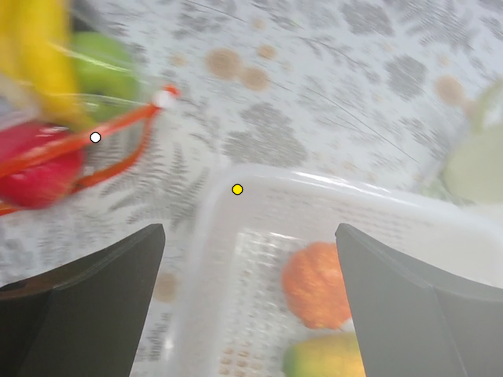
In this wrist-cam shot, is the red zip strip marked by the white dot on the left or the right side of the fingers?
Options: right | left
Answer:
left
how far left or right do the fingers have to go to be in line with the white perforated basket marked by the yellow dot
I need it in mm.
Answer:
11 mm left
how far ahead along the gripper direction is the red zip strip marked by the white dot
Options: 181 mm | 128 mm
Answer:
128 mm
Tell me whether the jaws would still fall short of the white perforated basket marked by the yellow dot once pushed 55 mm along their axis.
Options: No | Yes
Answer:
Yes
